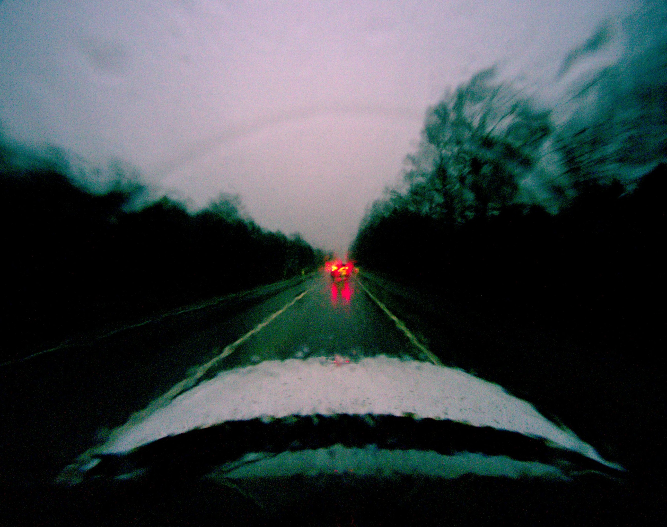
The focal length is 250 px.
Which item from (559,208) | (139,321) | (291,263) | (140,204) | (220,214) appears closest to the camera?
(139,321)

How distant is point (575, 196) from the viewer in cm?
984

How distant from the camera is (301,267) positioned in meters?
39.2

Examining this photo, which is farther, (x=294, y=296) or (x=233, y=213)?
(x=233, y=213)

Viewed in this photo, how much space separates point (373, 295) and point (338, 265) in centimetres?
1145

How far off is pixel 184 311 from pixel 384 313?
22.3 feet

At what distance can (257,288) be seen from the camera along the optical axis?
52.5ft

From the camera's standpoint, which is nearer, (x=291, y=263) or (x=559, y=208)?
(x=559, y=208)

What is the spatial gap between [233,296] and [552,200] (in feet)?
49.9

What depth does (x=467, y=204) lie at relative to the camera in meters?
18.0

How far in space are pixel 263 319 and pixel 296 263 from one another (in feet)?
114

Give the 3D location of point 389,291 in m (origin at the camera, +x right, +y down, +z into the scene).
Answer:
(2.77, 1.55, 13.35)

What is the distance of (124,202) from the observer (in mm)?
15777

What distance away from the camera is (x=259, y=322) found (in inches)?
248

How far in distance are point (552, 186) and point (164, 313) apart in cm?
1613

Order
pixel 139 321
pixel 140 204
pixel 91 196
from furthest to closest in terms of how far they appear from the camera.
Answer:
pixel 140 204
pixel 91 196
pixel 139 321

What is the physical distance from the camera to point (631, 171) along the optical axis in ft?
28.4

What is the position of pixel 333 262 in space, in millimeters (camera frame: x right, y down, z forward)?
(-405, 74, 22942)

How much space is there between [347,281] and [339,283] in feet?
2.52

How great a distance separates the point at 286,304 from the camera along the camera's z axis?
931cm

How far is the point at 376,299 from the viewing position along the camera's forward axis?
1046cm

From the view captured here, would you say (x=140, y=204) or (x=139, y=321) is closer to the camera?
(x=139, y=321)

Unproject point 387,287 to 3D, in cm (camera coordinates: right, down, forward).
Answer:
(281, 146, 1431)
